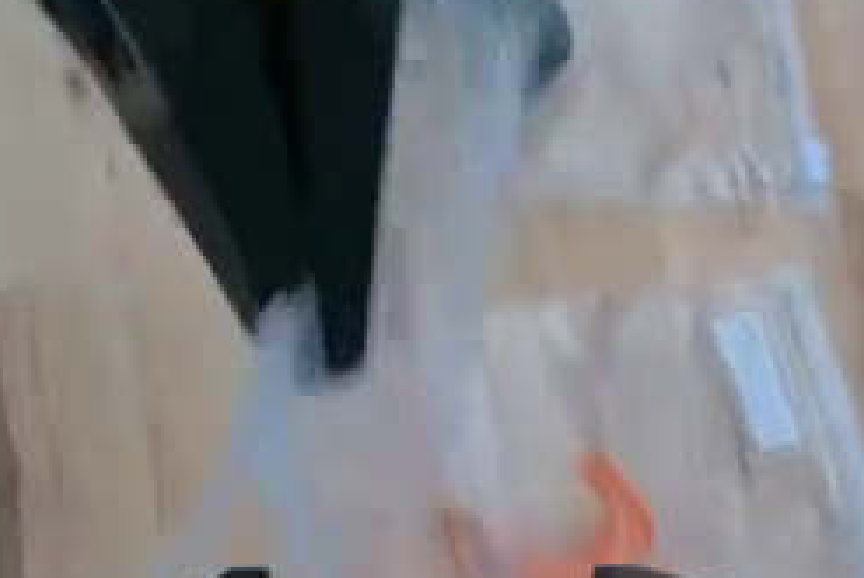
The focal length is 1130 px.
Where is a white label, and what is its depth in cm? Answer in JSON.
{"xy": [739, 334], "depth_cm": 36.5}
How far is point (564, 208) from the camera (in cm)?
35.1
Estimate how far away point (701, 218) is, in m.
0.367
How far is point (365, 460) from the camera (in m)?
0.317
